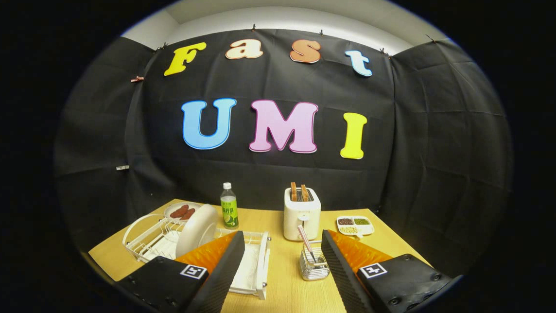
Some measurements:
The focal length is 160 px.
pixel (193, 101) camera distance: 765 millimetres
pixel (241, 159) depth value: 814 millimetres
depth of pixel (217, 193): 829 millimetres
